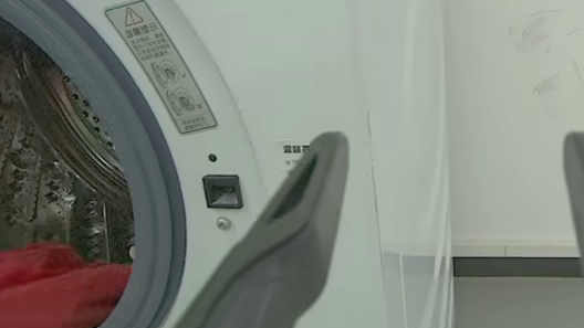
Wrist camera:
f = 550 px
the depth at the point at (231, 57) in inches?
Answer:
11.9 inches
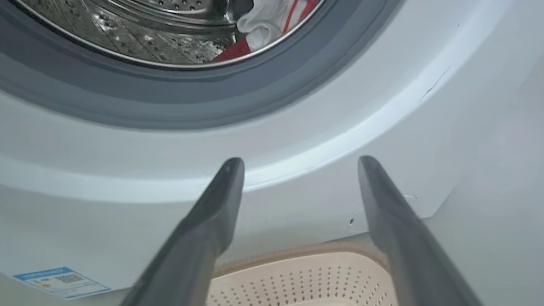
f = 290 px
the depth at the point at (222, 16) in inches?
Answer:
22.2 inches
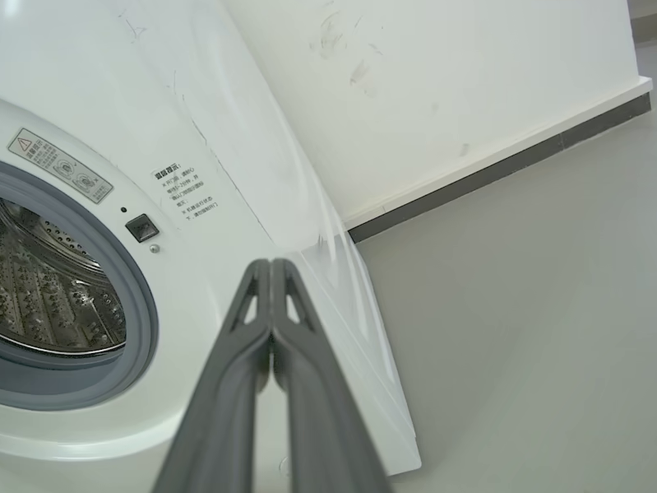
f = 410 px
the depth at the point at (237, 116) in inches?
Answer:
16.2 inches
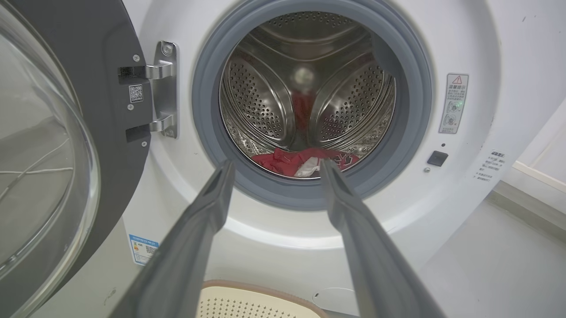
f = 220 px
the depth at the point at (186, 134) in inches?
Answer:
13.9 inches
